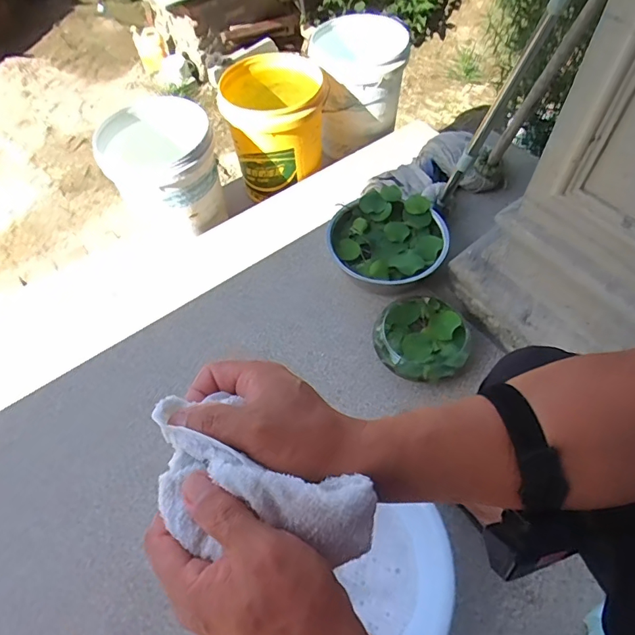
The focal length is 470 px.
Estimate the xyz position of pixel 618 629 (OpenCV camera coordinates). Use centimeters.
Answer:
(25.5, 26.4, 39.4)

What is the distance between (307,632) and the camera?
24.1 centimetres

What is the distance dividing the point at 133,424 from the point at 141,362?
14.0 cm

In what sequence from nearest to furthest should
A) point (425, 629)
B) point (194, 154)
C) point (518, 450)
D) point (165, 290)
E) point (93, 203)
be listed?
point (518, 450), point (425, 629), point (194, 154), point (165, 290), point (93, 203)

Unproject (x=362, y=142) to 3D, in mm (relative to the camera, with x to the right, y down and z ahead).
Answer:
(151, -585, 1561)

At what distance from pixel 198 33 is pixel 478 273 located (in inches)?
89.15

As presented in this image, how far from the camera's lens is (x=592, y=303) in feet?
2.802

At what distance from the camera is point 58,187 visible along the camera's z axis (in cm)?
216.0

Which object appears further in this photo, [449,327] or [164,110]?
[164,110]

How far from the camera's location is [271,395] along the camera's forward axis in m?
0.300

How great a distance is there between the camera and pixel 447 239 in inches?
40.74

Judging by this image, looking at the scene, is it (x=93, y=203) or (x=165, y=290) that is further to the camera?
(x=93, y=203)

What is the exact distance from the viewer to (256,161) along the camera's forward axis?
4.690 feet

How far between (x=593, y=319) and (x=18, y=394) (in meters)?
1.298

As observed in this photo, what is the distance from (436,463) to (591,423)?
10.2 cm

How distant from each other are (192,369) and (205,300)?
0.570ft

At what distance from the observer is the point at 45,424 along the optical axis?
95.7 centimetres

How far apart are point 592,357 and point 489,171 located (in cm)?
101.6

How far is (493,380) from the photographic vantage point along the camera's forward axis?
1.406 ft

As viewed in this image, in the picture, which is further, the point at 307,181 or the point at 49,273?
the point at 49,273

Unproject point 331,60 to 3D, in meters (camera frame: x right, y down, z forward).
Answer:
(0.048, -0.875, 1.582)

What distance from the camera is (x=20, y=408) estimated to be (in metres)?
0.974

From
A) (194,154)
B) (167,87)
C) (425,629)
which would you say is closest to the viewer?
(425,629)
